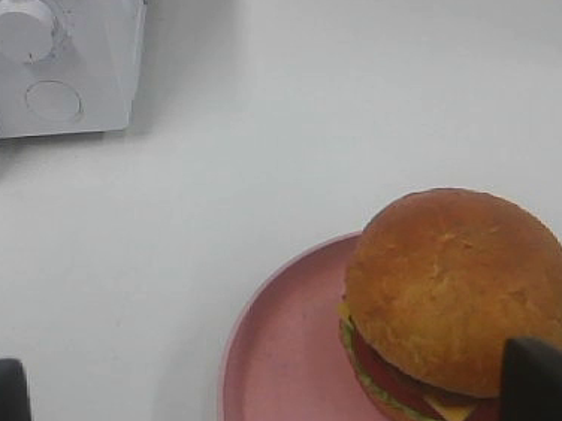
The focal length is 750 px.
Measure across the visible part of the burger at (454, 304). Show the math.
True size ≈ 11.3 cm
Edges: (361, 386), (544, 226)
Size in pixels = √((544 - 361)² + (386 - 226)²) = 243 px
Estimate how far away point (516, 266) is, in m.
0.312
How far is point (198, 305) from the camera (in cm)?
43.0
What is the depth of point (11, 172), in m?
0.514
